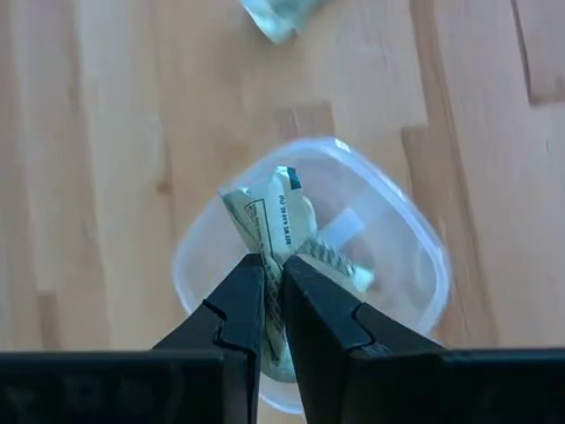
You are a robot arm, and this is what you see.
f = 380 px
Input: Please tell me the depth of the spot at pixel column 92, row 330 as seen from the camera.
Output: I'd estimate 0.201 meters.
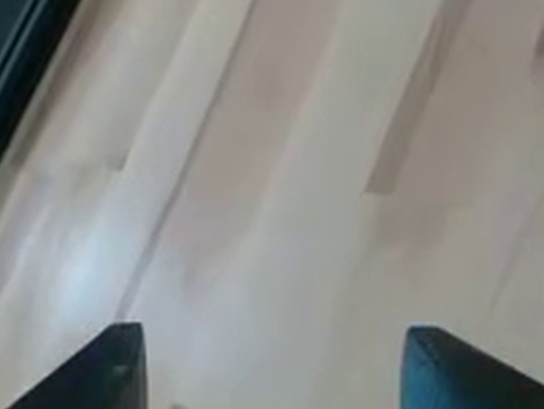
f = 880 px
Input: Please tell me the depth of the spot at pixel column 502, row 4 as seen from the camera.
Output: I'd estimate 0.322 meters.
